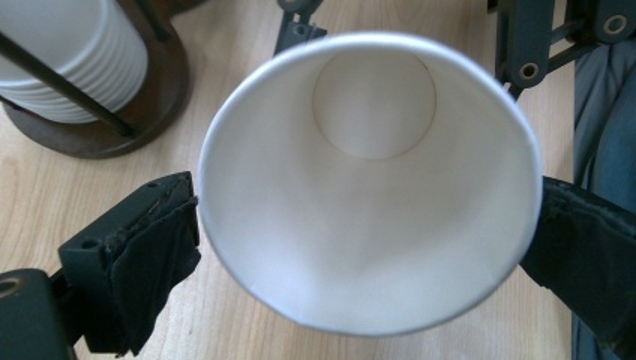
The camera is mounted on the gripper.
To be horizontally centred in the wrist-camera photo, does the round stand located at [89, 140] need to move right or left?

Right.

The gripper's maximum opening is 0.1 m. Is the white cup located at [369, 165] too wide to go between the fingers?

No.

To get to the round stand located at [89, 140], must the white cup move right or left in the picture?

Left.

